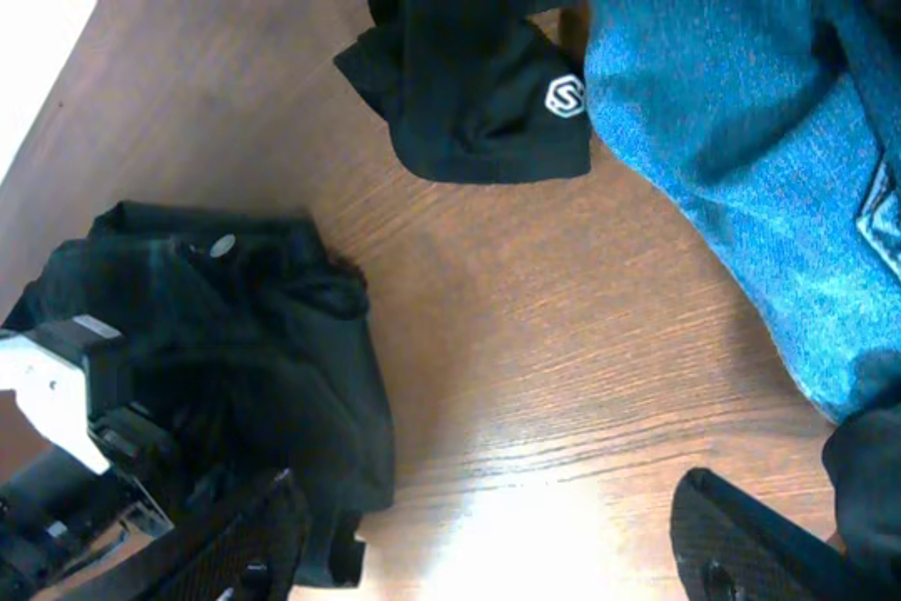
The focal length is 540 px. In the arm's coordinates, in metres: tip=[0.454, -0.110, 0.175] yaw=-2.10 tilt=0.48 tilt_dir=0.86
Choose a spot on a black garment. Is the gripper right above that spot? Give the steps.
Black garment: at (236, 309)
Going straight down, the gripper lands at: (671, 257)
Error right in the picture ≈ -0.244 m
Error up in the picture ≈ -0.055 m
Picture right, in the arm's axes = (cos(yaw), sin(yaw)) = (cos(-2.10), sin(-2.10)) = (-0.505, -0.863)
Picture up, in the arm's axes = (-sin(yaw), cos(yaw)) = (0.863, -0.505)
Move = error right × picture right + error up × picture up = -0.244 × (-0.505, -0.863) + (-0.055) × (0.863, -0.505) = (0.076, 0.238) m
Target = tip + move = (0.454, -0.110) + (0.076, 0.238) = (0.530, 0.128) m
Length of the move = √(0.076² + 0.238²) = 0.250 m
Lined up (within 0.02 m)? 0.250 ≥ 0.02, so no
